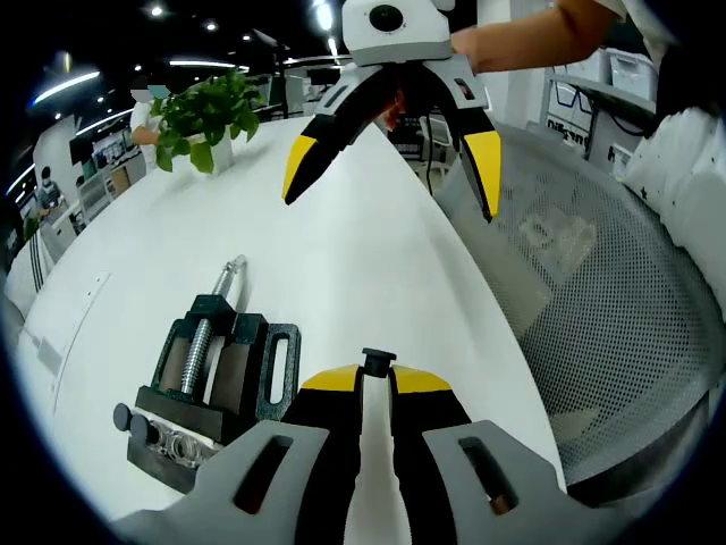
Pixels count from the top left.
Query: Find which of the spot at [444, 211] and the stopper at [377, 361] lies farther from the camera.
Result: the spot at [444, 211]
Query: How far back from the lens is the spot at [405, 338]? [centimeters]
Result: about 19.0 centimeters
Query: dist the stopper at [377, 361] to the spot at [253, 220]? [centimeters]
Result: about 30.2 centimeters
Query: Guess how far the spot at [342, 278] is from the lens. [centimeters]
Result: about 24.1 centimeters
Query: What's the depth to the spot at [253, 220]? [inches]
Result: about 13.0 inches
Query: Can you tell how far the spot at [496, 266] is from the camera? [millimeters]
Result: about 252 millimeters
